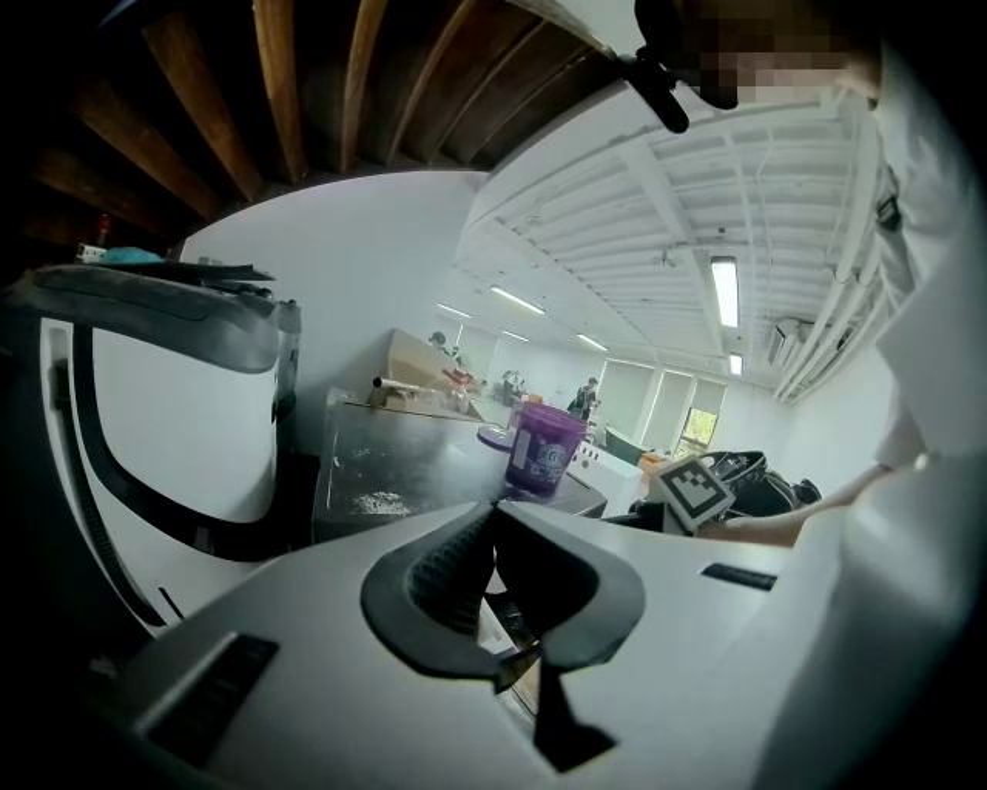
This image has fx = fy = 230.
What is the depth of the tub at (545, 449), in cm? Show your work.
Actual size ≈ 13.0 cm
Opposite edges: (514, 438), (570, 460)
Apparent size = √((570 - 514)² + (460 - 438)²) = 60 px
Depth = focal length × actual size / apparent size = 230 × 13.0 / 60 = 49.8 cm
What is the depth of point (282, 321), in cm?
75.3
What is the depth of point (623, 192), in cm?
130.1
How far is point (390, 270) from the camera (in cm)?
136.1
